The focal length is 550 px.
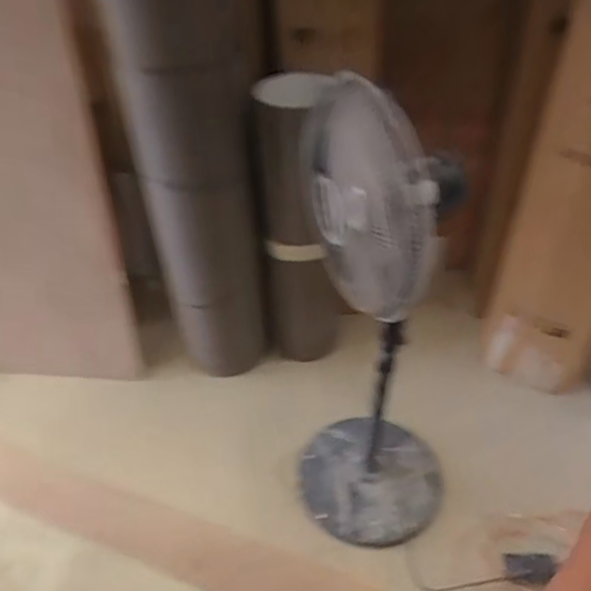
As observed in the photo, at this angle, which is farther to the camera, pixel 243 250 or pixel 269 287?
pixel 269 287

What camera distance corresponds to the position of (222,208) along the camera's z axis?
142.6 centimetres

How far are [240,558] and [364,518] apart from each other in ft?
1.055

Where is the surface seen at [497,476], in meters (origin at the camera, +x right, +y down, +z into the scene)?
(0.534, 0.477, 1.444)

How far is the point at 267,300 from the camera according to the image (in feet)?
6.020

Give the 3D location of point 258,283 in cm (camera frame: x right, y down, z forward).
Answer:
(-12.0, -3.8, 177.0)

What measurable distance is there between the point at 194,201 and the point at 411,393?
2.744 ft

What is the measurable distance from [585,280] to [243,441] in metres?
1.134

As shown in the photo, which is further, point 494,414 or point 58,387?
point 58,387

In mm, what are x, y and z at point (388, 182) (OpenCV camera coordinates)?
(168, -203, 983)

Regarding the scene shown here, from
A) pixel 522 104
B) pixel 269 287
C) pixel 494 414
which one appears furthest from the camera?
pixel 269 287

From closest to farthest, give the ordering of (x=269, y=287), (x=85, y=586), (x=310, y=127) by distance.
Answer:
(x=310, y=127) → (x=85, y=586) → (x=269, y=287)

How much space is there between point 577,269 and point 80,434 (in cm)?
154.4

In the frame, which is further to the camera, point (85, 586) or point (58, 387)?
point (58, 387)

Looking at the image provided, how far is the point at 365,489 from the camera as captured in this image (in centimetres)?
142.0

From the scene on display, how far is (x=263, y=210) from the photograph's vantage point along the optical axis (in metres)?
1.574

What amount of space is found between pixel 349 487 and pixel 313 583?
0.259 meters

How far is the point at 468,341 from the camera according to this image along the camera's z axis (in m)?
1.732

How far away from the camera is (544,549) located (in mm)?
1273

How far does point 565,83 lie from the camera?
1104 mm

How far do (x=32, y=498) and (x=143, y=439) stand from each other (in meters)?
0.357

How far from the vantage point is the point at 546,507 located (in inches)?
53.21

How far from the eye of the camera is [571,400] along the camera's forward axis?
1.566m
